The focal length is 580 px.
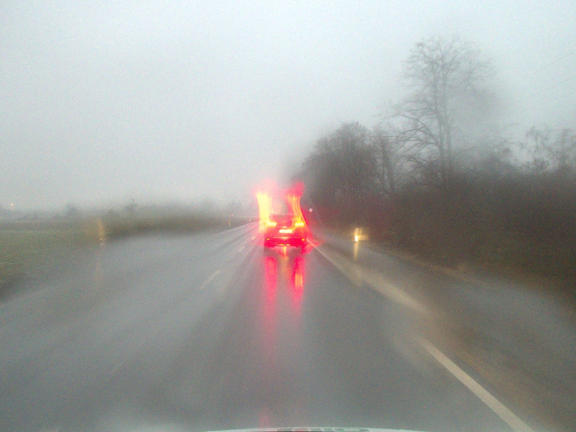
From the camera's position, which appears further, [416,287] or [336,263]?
[336,263]

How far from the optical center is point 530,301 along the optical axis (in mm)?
12101

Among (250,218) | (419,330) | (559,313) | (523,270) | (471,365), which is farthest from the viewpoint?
(250,218)

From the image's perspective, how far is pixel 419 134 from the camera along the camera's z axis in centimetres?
3876

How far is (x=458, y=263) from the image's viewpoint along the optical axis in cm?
2026

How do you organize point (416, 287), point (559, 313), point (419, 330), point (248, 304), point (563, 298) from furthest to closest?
point (416, 287) > point (563, 298) > point (559, 313) > point (248, 304) > point (419, 330)

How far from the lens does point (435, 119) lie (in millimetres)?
34370

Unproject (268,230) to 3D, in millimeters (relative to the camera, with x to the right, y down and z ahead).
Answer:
(-741, 535, 22582)

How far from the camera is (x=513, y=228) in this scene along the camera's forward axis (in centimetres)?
2104

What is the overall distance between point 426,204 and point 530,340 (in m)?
18.4

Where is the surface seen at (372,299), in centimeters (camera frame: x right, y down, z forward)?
(161, 152, 1109)

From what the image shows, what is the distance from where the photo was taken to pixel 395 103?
3835 cm

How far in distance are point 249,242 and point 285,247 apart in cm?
141

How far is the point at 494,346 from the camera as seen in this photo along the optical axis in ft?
25.0

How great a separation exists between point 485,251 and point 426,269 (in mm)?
2249

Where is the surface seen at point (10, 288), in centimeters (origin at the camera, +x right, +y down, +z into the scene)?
(-617, 154, 1302)

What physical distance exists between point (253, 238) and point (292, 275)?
2.03 m

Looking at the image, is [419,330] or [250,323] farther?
[250,323]

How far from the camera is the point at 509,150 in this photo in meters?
34.1

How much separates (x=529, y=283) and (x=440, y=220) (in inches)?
352

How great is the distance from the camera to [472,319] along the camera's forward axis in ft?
31.8

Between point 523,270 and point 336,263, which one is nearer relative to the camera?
point 523,270

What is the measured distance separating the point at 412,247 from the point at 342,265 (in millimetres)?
10613
